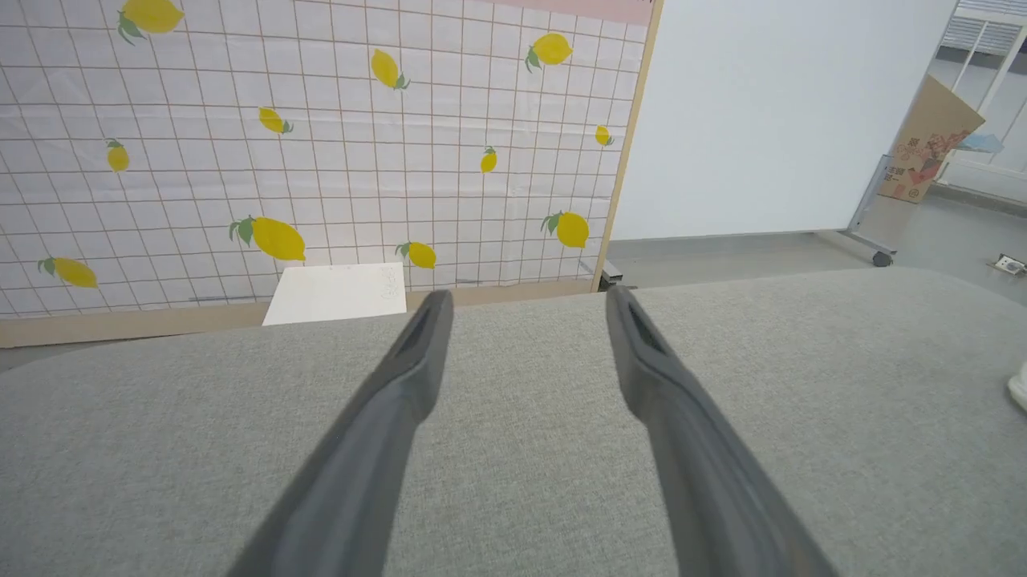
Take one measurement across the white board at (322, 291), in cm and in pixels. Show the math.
Actual size ≈ 20.8 cm
Endpoints: (273, 296), (403, 285)
Size in pixels = √((403 - 273)² + (296 - 285)²) = 130 px
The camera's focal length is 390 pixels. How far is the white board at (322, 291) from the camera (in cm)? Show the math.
Depth = focal length × actual size / size in pixels = 390 × 20.8 / 130 = 62.4 cm
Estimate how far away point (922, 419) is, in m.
0.250
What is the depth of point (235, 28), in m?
0.516
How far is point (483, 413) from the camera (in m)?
0.225
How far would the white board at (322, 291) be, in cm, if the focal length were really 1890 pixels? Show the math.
Depth = focal length × actual size / size in pixels = 1890 × 20.8 / 130 = 302.4 cm
